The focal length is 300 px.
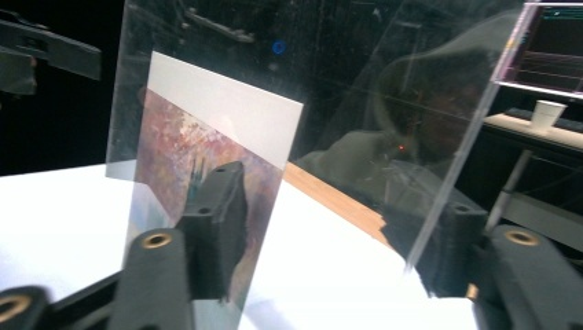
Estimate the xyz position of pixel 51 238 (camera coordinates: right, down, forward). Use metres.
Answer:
(-0.281, 0.086, 0.348)

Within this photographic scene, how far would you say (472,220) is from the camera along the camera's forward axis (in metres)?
0.07

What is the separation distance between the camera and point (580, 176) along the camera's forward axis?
1442 mm

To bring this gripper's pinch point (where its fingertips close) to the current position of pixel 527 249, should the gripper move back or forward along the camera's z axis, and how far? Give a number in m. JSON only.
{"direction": "back", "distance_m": 0.050}

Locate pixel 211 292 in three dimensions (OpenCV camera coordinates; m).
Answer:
(-0.020, 0.031, 0.073)

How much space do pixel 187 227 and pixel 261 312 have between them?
267 millimetres

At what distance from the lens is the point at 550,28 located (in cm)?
124.4

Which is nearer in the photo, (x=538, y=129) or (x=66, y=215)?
(x=66, y=215)

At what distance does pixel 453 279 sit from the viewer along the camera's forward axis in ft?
0.24

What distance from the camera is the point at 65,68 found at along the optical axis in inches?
9.44

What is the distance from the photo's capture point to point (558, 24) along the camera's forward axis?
48.27 inches

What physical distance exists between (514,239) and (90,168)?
58.5cm

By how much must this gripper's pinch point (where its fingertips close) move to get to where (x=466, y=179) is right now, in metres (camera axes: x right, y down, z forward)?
(0.966, 0.066, 1.526)

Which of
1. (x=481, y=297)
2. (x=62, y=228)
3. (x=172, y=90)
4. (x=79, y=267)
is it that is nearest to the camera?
(x=481, y=297)

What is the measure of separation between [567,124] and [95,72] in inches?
59.07

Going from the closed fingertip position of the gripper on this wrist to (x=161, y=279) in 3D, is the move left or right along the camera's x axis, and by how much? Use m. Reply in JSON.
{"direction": "left", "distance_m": 0.032}

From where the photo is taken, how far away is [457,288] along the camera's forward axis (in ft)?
0.24

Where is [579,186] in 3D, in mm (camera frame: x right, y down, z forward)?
(1414, 99, 1450)

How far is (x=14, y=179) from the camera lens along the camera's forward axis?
0.44 metres

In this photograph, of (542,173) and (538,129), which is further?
(542,173)

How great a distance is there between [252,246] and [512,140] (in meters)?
1.10

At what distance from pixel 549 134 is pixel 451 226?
1.25m

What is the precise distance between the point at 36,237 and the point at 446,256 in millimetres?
437

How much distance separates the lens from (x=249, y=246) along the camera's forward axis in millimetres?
92

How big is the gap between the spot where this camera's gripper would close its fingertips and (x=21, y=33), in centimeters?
26.0

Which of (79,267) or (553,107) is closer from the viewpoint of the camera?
(79,267)

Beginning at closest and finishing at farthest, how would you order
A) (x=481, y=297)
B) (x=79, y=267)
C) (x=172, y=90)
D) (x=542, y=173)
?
(x=481, y=297), (x=172, y=90), (x=79, y=267), (x=542, y=173)
